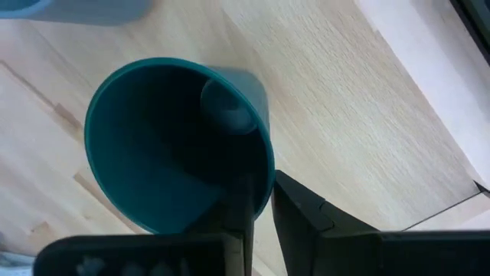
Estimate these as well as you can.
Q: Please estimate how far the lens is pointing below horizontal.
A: About 69°.
